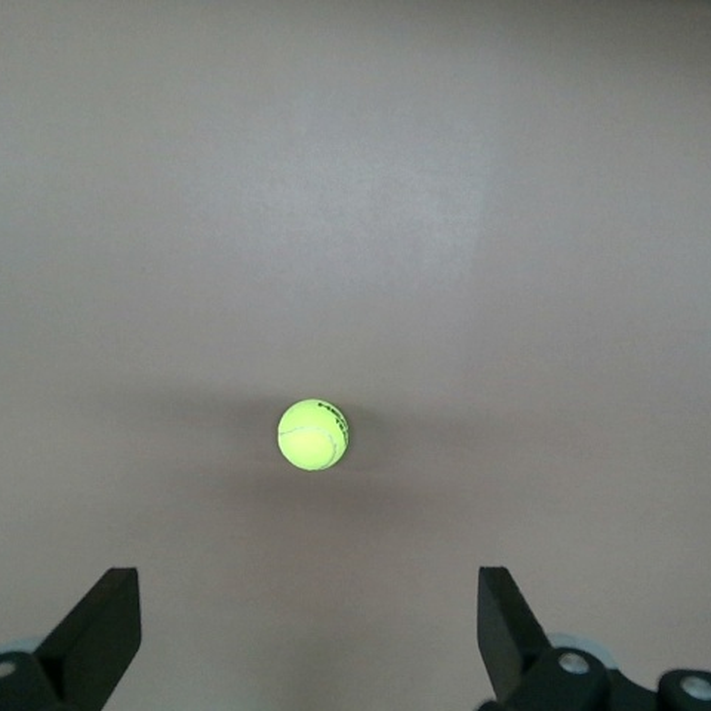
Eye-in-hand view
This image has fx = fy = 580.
Query: How far away from the fingertips is the ball? No need to be exact.
Result: 33 cm
